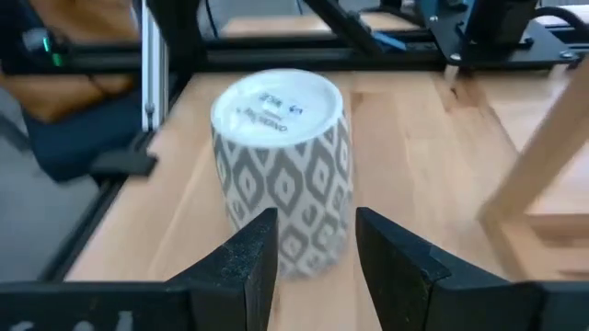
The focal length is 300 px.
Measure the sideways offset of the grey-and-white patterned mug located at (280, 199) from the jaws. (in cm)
1.6 centimeters to the left

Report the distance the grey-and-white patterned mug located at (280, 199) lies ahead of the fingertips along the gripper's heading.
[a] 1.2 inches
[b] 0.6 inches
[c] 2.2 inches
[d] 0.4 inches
[a]

